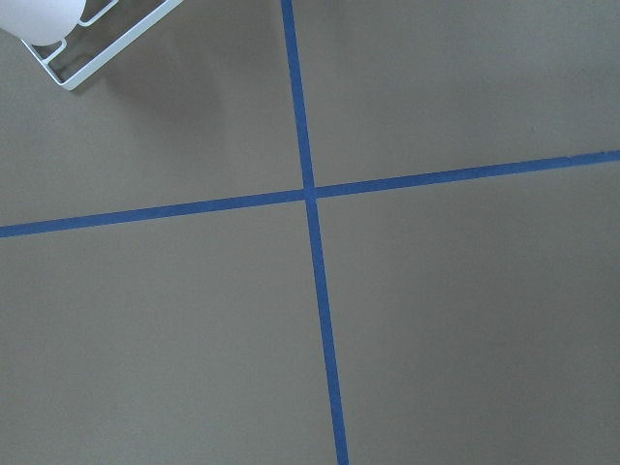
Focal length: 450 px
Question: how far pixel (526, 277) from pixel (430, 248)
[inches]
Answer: About 3.5 in

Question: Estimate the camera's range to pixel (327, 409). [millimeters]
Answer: About 397 mm

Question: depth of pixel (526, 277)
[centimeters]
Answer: About 39.8 cm

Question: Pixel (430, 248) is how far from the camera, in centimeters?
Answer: About 39.9 cm

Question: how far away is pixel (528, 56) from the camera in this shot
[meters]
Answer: About 0.401 m

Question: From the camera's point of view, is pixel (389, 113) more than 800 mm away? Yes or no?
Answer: No

